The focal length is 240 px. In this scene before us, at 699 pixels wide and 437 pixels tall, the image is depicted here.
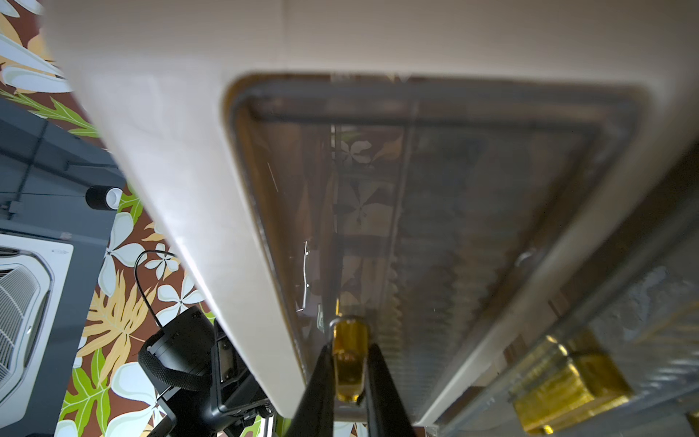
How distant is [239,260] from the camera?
65mm

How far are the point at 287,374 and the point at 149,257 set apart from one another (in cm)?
82.5

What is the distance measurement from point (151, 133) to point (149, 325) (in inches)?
33.85

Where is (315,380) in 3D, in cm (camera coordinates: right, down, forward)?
(-1.0, 4.6, 7.4)

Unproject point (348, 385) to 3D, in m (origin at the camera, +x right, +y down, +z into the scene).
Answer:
(0.001, 0.058, 0.091)

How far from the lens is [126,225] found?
74.6 cm

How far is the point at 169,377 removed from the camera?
254mm

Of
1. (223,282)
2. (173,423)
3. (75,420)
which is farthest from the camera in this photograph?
(75,420)

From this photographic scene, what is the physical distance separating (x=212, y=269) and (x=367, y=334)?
0.062m

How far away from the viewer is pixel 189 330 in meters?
0.268

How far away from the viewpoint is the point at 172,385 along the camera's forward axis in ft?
0.832

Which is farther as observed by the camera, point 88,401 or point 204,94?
point 88,401

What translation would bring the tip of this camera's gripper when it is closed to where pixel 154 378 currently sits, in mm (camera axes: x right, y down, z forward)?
(-209, 112, 170)

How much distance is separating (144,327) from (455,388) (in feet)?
2.771

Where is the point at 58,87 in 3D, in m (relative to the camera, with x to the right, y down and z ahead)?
(-0.544, -0.228, 0.460)

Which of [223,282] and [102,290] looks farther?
[102,290]

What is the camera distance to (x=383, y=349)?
106 millimetres

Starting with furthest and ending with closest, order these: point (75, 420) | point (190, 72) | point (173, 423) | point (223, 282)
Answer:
point (75, 420) → point (173, 423) → point (223, 282) → point (190, 72)

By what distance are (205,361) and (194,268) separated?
0.260 meters

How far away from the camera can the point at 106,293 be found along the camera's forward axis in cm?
69.6

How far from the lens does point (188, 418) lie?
26.3 cm

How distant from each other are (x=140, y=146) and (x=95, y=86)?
0.033ft

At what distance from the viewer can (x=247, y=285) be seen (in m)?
0.072

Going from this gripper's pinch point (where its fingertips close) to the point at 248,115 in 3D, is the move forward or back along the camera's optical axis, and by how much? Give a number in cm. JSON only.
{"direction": "back", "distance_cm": 5.0}

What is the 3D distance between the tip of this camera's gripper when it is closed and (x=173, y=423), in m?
0.287

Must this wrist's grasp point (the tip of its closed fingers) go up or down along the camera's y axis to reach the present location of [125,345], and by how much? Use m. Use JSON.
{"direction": "down", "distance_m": 0.271}

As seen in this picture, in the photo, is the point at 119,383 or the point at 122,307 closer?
the point at 119,383
